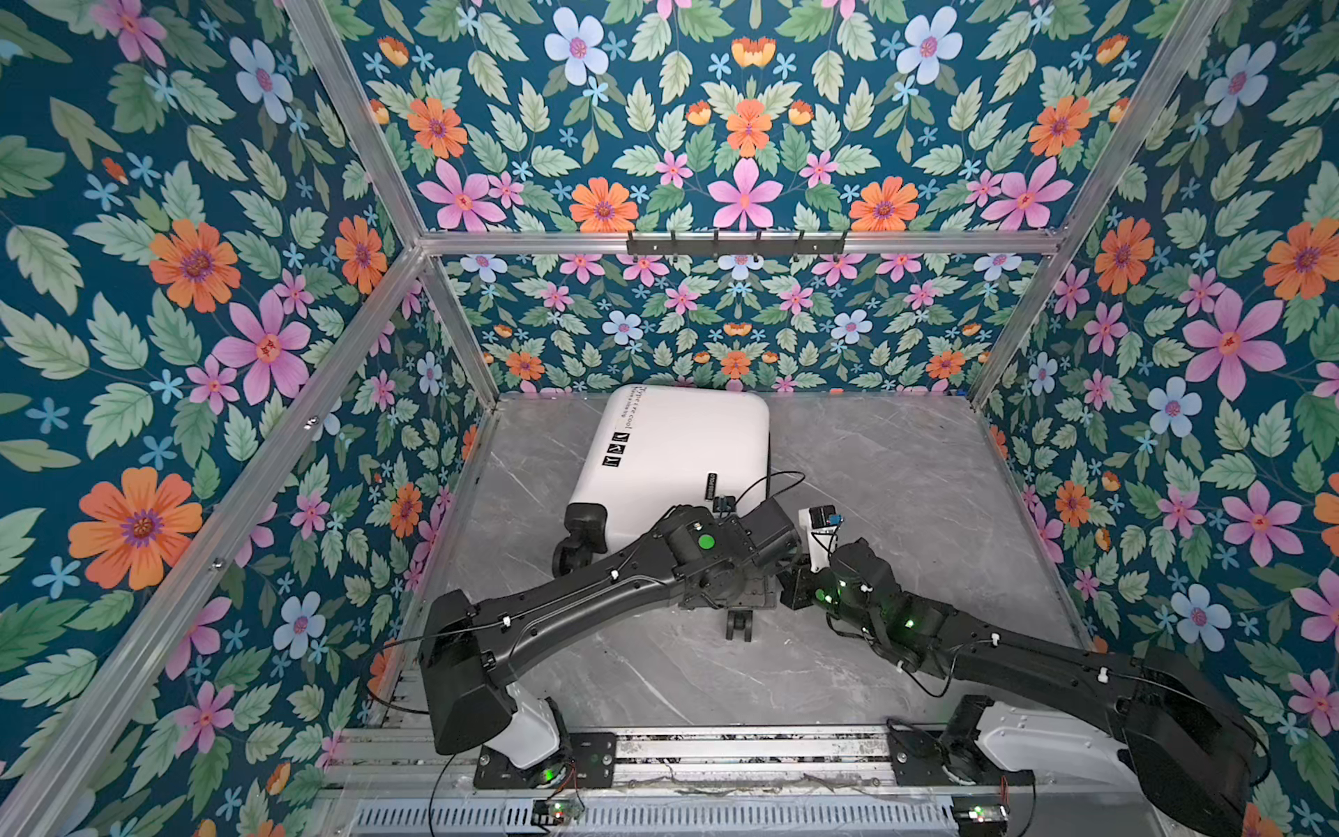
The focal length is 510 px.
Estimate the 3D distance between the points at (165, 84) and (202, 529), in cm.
46.9
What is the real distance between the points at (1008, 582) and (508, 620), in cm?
88.8
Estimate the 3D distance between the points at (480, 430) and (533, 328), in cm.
29.1
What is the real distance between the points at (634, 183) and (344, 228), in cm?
45.8
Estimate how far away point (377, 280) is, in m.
0.856
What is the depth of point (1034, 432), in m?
1.064
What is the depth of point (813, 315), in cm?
109.6
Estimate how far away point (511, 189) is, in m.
0.878
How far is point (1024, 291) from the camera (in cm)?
104.1
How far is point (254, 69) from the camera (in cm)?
63.3
